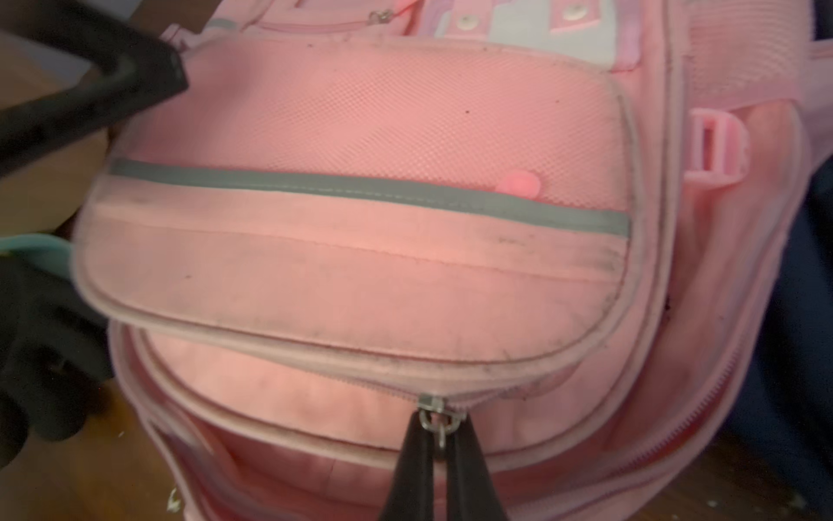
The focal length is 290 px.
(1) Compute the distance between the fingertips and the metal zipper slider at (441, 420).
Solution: 0.016 metres
